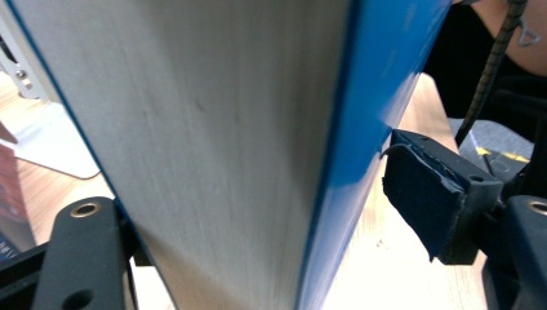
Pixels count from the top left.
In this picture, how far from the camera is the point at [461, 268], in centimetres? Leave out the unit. 21.5
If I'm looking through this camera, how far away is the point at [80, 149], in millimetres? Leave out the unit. 279
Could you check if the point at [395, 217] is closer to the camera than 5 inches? Nope.
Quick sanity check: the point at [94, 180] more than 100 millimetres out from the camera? Yep.
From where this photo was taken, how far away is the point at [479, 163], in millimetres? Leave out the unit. 1313
